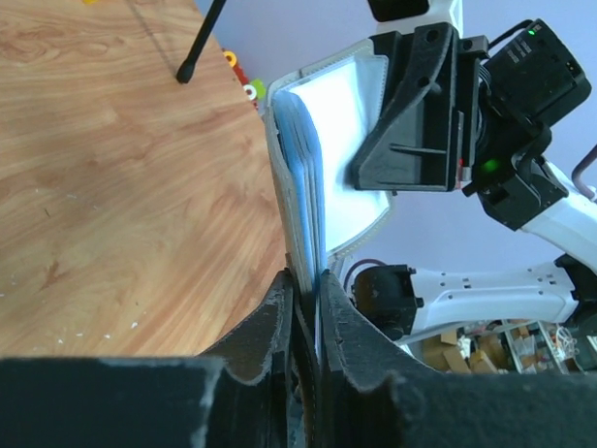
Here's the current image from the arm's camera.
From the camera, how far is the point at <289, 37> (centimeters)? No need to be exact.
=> Roughly 72 centimeters from the viewpoint.
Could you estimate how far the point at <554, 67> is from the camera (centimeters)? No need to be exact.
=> Depth: 29 centimeters.
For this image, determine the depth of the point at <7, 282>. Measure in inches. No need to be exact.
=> Approximately 10 inches.
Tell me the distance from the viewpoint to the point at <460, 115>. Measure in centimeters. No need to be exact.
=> 26 centimeters from the camera.
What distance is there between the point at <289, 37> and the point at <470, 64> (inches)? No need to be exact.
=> My estimate is 20 inches.
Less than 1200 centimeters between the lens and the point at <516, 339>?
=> Yes
